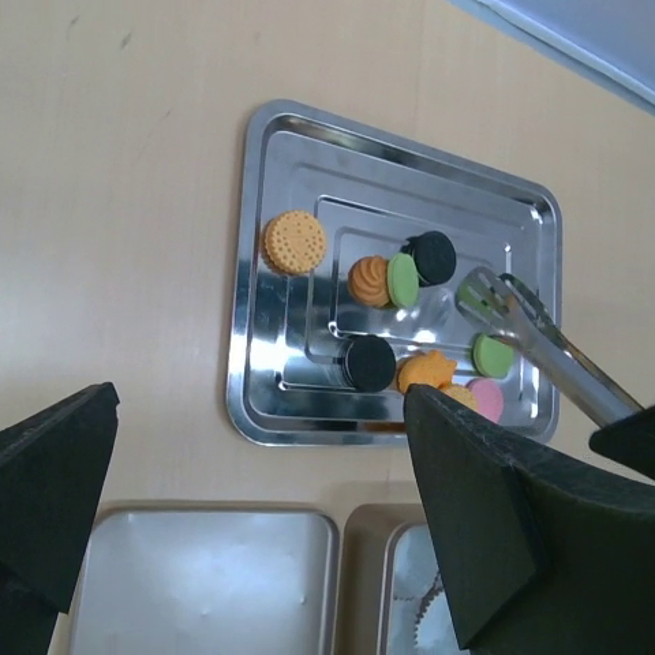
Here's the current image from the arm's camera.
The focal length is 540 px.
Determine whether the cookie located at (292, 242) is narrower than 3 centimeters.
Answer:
no
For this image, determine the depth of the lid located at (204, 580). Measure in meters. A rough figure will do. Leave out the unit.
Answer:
0.36
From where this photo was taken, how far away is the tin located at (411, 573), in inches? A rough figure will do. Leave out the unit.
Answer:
16
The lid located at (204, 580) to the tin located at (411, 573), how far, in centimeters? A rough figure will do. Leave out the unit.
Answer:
16
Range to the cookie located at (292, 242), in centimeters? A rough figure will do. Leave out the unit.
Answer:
39
